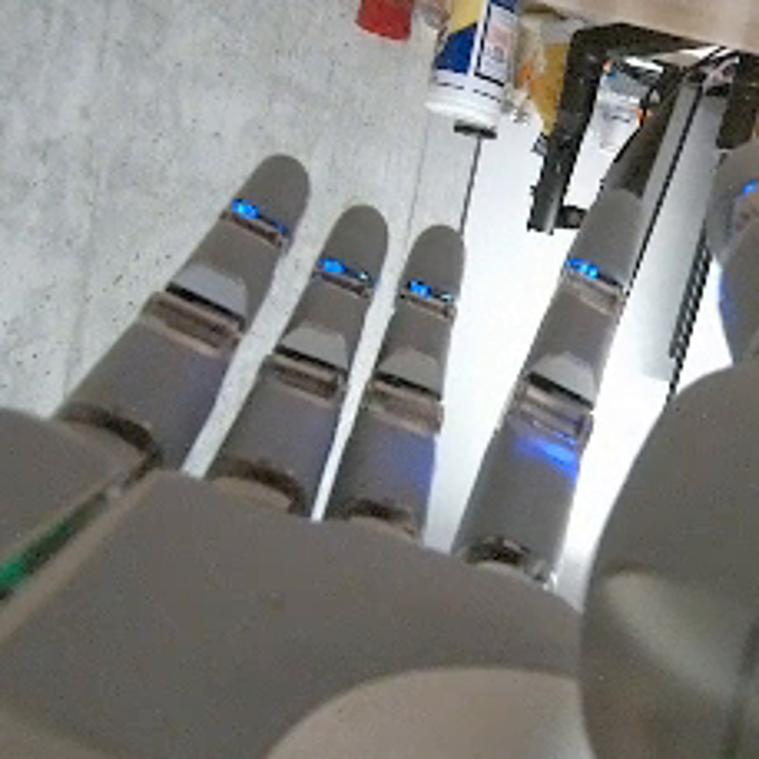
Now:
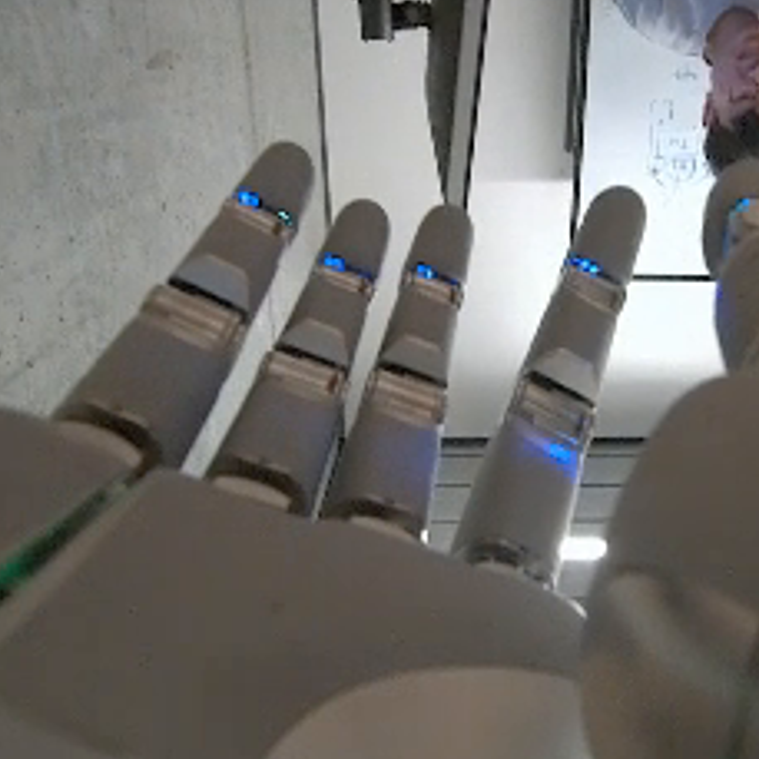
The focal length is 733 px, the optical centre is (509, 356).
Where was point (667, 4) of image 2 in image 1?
out of view
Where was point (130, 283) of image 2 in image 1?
hidden
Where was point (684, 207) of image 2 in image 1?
out of view
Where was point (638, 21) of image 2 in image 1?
out of view
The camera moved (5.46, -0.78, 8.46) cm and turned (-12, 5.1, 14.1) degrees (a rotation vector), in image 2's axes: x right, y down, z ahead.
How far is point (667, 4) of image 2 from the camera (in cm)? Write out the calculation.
Match in image 1: out of view, so can't triangulate
Estimated depth ≈ 132.3 cm
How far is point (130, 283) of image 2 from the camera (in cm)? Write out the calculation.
Match in image 1: hidden, so can't triangulate
Estimated depth ≈ 100.6 cm
